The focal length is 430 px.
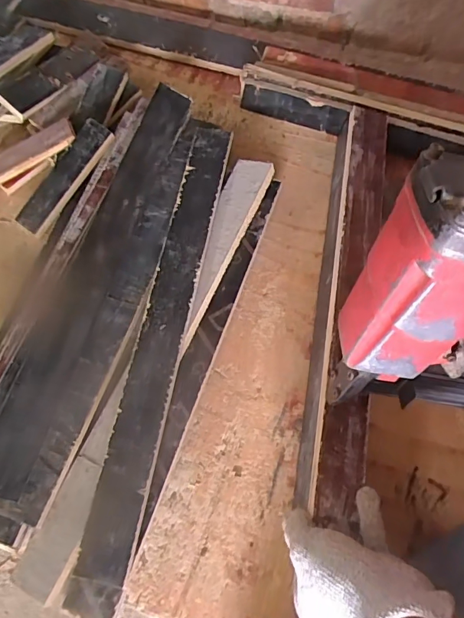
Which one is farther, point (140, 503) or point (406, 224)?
point (140, 503)

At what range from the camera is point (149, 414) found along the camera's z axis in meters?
0.412

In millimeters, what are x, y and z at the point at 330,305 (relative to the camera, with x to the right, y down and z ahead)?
(104, -3, 454)

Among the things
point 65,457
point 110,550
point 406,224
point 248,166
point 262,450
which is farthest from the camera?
point 248,166

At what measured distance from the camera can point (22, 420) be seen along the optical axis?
407mm

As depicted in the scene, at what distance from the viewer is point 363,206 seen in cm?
49.7

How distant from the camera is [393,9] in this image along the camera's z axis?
2.145ft

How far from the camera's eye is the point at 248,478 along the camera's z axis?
443 mm

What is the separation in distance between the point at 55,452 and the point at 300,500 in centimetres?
23.8

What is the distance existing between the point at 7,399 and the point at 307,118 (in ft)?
1.694

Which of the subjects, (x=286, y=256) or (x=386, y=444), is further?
(x=286, y=256)

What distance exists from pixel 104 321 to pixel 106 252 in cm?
7.6

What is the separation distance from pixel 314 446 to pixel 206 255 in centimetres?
23.0

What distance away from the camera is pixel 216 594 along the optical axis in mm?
408

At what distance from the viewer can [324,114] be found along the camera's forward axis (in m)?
0.596

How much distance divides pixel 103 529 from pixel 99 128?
1.501ft

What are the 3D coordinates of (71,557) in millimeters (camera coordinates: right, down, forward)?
(-142, 219, 380)

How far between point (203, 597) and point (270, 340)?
0.263 metres

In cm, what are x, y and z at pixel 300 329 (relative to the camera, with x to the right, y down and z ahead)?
(8.1, 2.4, 50.6)

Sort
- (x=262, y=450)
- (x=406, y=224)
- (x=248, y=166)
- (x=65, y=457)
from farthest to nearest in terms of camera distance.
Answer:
1. (x=248, y=166)
2. (x=262, y=450)
3. (x=65, y=457)
4. (x=406, y=224)

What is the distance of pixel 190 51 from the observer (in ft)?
2.181

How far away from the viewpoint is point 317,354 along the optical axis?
46.5cm

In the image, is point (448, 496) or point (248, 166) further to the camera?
point (248, 166)
